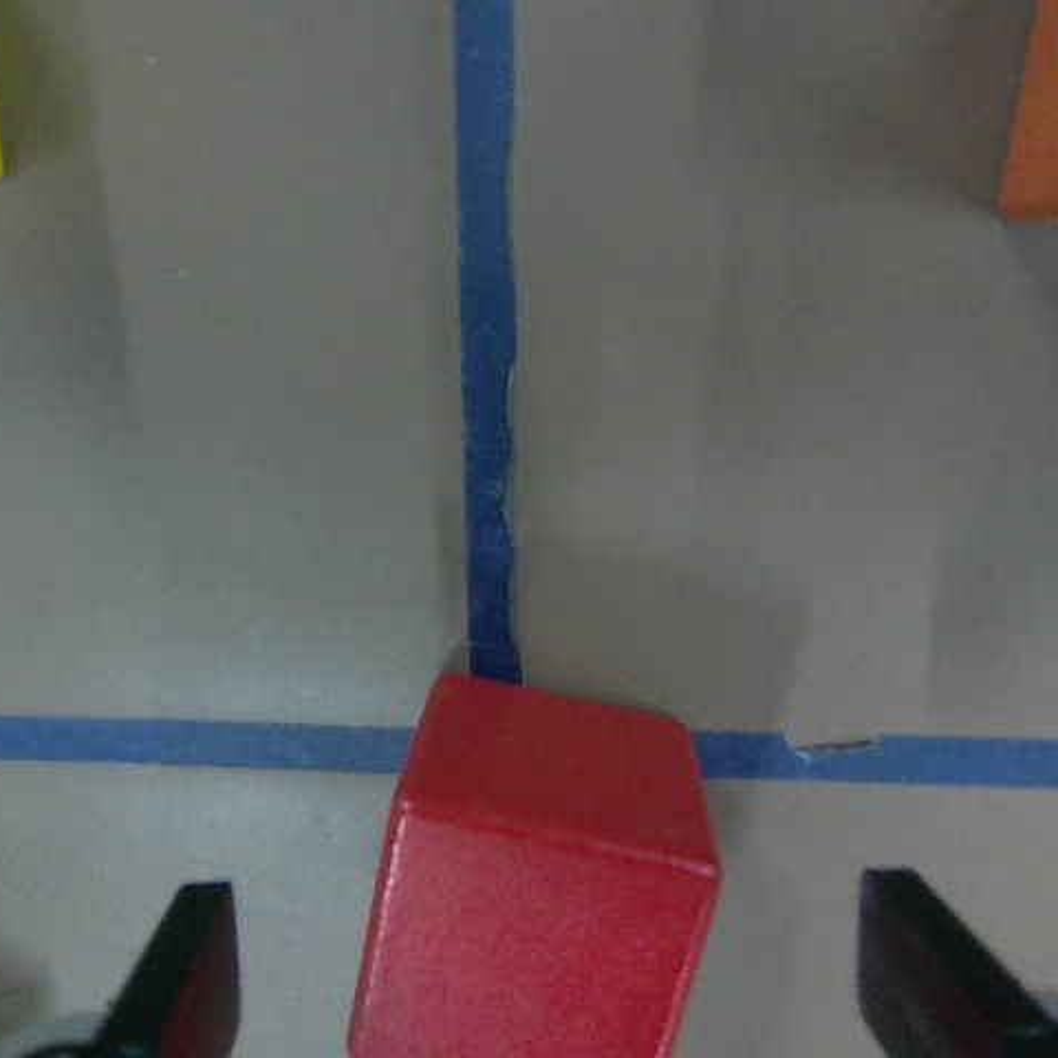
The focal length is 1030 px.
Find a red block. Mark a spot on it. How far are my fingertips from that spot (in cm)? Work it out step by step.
Where the fingertips would meet: pixel (540, 898), depth ≈ 16.0 cm
Red block: pixel (552, 876), depth ≈ 15.0 cm
Ahead = object depth - fingertip depth = 15.0 - 16.0 = -1.0 cm
Right of the fingertips ≈ 0.1 cm
Down from the fingertips ≈ -0.7 cm
Total distance = sqrt(ahead^2 + right^2 + down^2) = sqrt((-1.0)^2 + 0.1^2 + (-0.7)^2) = 1.2 cm
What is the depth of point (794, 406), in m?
0.18
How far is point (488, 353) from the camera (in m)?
0.18
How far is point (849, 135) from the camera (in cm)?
16.5
